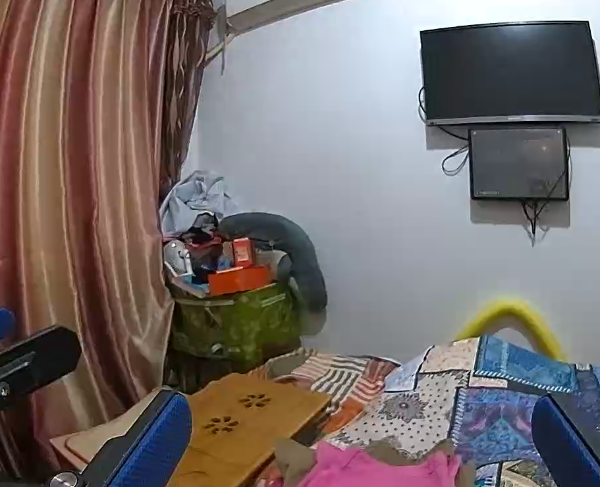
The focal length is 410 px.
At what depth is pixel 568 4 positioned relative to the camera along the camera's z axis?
1.248m

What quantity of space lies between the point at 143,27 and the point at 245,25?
0.605 meters

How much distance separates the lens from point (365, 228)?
1.866 m

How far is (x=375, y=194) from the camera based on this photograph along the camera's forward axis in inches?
72.07

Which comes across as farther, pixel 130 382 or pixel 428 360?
pixel 130 382

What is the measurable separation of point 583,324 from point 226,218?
68.39 inches

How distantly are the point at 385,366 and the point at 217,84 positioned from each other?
192.4cm

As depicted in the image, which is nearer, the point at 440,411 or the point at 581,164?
the point at 440,411

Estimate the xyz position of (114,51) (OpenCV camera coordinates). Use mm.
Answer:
(-996, -1015, 1806)

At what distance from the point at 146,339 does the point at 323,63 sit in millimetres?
1578

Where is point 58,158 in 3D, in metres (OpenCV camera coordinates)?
(-1.075, -0.396, 1.551)

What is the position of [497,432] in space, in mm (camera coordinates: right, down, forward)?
(379, 367, 663)

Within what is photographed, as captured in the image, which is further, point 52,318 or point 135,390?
point 135,390

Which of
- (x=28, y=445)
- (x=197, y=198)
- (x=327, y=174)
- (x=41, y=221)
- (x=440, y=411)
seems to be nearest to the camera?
(x=440, y=411)

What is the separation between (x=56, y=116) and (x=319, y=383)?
5.185ft

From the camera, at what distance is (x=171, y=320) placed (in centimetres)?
184.7

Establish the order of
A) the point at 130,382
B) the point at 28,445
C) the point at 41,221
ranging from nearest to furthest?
the point at 28,445, the point at 41,221, the point at 130,382

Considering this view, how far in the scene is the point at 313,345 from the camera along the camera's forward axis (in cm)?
207.9

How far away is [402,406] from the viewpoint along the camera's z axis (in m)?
0.802

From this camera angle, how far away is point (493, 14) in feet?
4.726

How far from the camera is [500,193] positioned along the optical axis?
1453 millimetres

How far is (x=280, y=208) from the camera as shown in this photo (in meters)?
2.108

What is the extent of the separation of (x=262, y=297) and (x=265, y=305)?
4.0 centimetres
